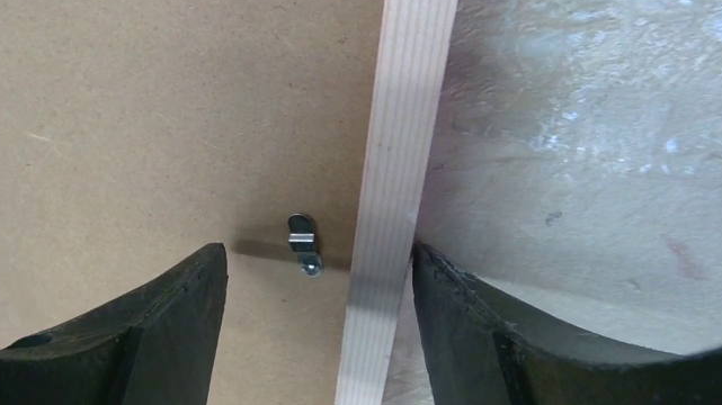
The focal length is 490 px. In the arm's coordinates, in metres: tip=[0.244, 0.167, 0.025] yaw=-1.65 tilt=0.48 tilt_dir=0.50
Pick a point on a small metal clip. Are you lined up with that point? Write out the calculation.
Small metal clip: pixel (303, 243)
Where the gripper would land: (327, 240)
Gap right in the image ≈ -0.007 m
Gap up in the image ≈ 0.000 m
Image right, in the arm's axes = (cos(yaw), sin(yaw)) = (cos(-1.65), sin(-1.65)) = (-0.079, -0.997)
Image up, in the arm's axes = (-sin(yaw), cos(yaw)) = (0.997, -0.079)
Move = gap right × image right + gap up × image up = -0.007 × (-0.079, -0.997) + 0.000 × (0.997, -0.079) = (0.001, 0.007) m
Target = tip + move = (0.244, 0.167) + (0.001, 0.007) = (0.245, 0.174) m
Length of the move = √(0.001² + 0.007²) = 0.007 m
Lined up (within 0.02 m)? 0.007 < 0.02, so yes
